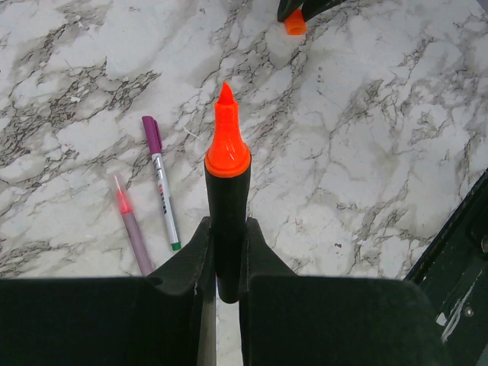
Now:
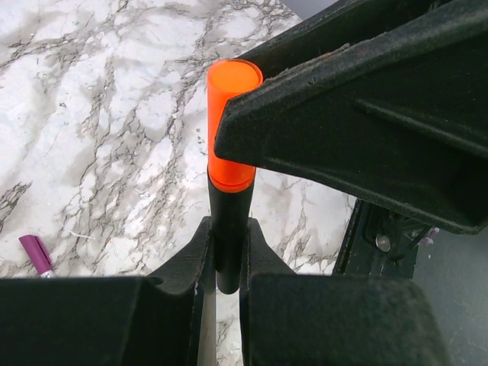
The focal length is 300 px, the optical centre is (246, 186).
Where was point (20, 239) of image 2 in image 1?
[143, 118]
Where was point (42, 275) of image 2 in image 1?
[153, 156]
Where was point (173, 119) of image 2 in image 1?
[298, 51]
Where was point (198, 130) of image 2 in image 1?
[320, 69]
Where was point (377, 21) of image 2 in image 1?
out of view
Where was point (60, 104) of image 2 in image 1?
[200, 10]
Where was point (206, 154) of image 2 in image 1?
[321, 95]
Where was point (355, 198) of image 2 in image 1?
[468, 190]
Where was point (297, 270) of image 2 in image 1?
[385, 239]
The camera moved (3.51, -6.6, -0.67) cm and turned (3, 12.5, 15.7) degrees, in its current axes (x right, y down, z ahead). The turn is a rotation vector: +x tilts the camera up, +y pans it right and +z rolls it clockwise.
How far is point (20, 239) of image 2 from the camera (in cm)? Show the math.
Match in image 1: (143, 118)
Lens distortion: small
With the camera's turn undone = (143, 118) rotated by (-3, -12.5, -15.7) degrees = (50, 170)
Shift in y = 170 - 239 = -69 px
Pixels from centre = 170 - 186 = -16 px
Depth = (focal length * move down - pixels from centre * move ahead) / shift = (300 * (-6.6) - (-16) * (-0.67)) / (-69) = (-1980 - 10.72) / (-69) = -1990.72 / (-69) = 28.9 cm
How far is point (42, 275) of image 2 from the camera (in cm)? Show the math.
Match in image 1: (153, 156)
Lens distortion: small
With the camera's turn undone = (153, 156) rotated by (-3, -12.5, -15.7) degrees = (73, 208)
Shift in y = 208 - 275 = -67 px
Pixels from centre = 208 - 186 = 22 px
Depth = (focal length * move down - pixels from centre * move ahead) / shift = (300 * (-6.6) - 22 * (-0.67)) / (-67) = (-1980 - (-14.74)) / (-67) = -1965.26 / (-67) = 29.3 cm
